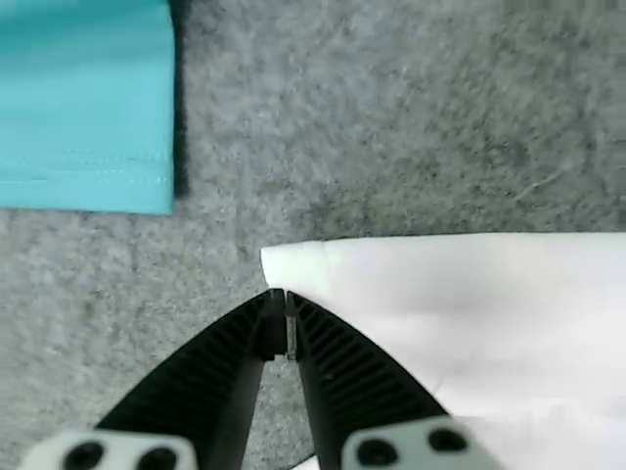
how far pixel (x=477, y=129) from pixel (x=548, y=273)
Answer in centimeters. Roughly is fine.

Straight line: 5 cm.

how far pixel (x=497, y=235) from pixel (x=260, y=261)
Answer in centimeters. Roughly is fine.

Straight line: 8 cm.

how far pixel (x=77, y=118) from pixel (x=342, y=242)
Answer in centimeters. Roughly is fine.

Straight line: 9 cm.

Along the camera's viewing axis, how much farther is pixel (x=342, y=242) than pixel (x=314, y=327) (centimeters)? Roughly is fine.

Depth difference is 3 cm.

What's the camera depth reading for pixel (x=548, y=273) (centimeters)? Roughly is fine.

15 cm or so.

Depth estimate for pixel (x=477, y=129), please. Answer in centimeters. Roughly is fine.

I'd say 14 cm.

